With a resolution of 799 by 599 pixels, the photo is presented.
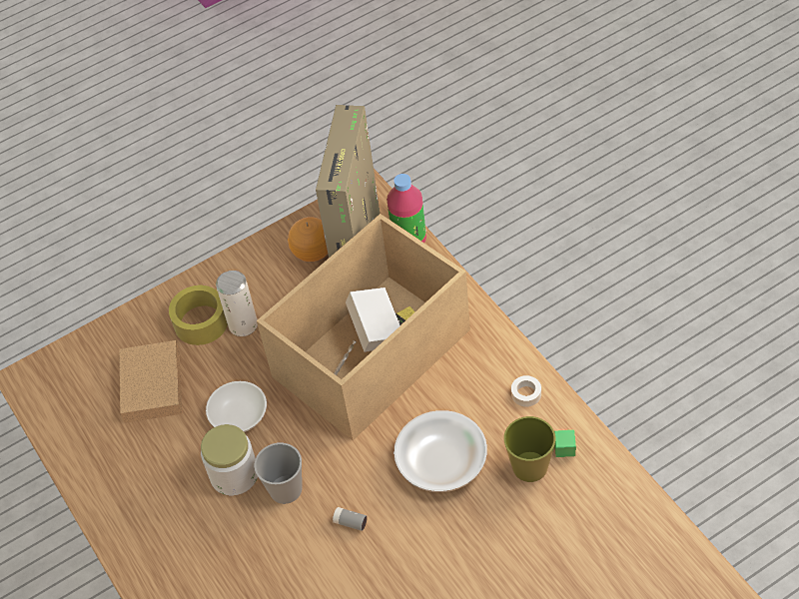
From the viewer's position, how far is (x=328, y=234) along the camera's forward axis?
96.76 inches

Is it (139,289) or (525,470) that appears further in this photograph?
(139,289)

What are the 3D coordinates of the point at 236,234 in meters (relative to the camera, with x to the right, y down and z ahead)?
(-0.449, -0.180, 3.901)

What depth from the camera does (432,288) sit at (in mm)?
2502

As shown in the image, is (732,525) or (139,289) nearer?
(732,525)

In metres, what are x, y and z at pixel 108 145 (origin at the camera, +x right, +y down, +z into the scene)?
(-0.850, -0.450, 4.144)

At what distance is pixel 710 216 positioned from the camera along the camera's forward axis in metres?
3.801

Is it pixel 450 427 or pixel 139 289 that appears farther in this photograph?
pixel 139 289

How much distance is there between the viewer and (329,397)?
2352 mm

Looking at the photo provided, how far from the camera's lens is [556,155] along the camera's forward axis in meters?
3.977

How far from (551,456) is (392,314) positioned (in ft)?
1.180

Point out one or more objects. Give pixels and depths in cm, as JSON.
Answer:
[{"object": "box", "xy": [150, 381], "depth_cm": 247.4}, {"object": "battery", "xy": [350, 518], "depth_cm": 229.0}]

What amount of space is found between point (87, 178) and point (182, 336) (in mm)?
1659

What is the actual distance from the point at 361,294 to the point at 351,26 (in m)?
2.109

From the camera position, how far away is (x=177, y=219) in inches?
155.54

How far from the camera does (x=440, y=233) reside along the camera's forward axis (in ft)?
12.608

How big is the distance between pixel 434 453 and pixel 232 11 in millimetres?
2448

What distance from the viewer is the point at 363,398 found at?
2352 mm
